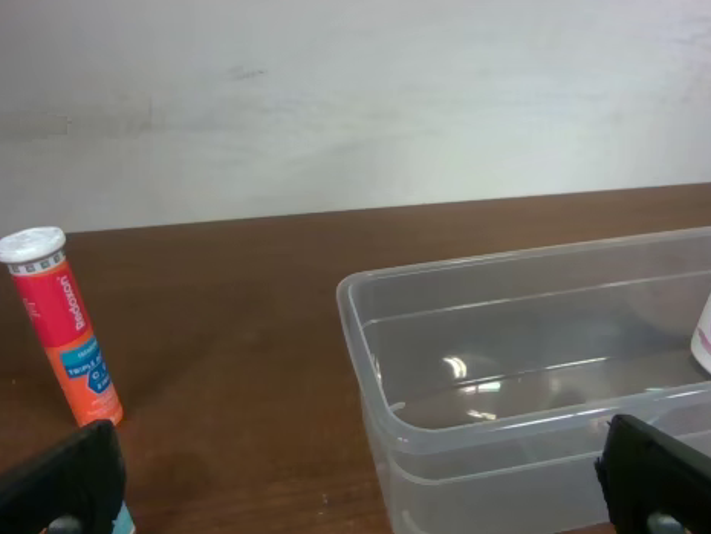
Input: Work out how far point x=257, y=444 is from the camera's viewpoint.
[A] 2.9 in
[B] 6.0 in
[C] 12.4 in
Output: [C]
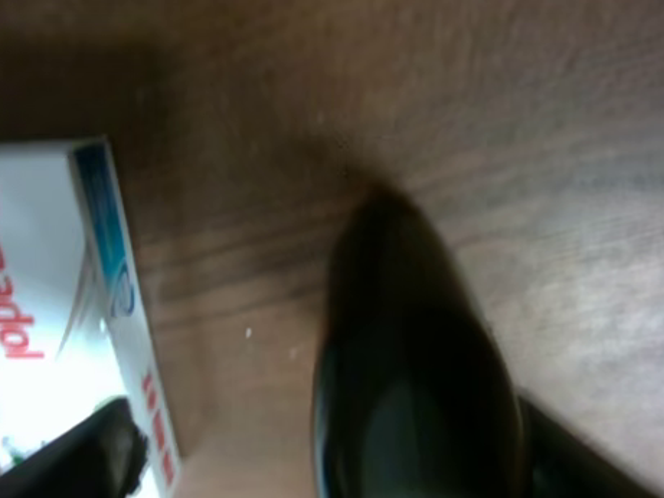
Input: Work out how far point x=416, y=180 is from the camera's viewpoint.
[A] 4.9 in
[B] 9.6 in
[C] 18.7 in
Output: [A]
